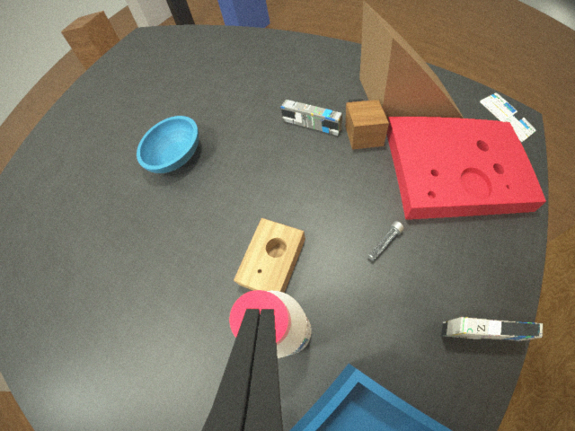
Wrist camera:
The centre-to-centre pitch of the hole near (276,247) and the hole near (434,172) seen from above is 0.171 m.
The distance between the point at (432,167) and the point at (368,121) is 0.081 m.
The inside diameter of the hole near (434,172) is 0.009 m.
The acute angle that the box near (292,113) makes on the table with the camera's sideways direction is 26 degrees.
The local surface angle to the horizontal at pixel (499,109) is 0 degrees.
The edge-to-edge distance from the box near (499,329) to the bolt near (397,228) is 0.086 m.
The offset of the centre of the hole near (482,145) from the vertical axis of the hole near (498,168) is 0.033 m.
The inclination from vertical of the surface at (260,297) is 90 degrees.
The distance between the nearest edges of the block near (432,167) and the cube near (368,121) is 0.007 m.
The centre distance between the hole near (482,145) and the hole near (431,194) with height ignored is 0.104 m.
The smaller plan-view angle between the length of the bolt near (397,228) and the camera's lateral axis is 44 degrees.
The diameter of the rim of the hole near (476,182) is 0.038 m.
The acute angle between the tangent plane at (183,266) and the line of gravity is 90 degrees.
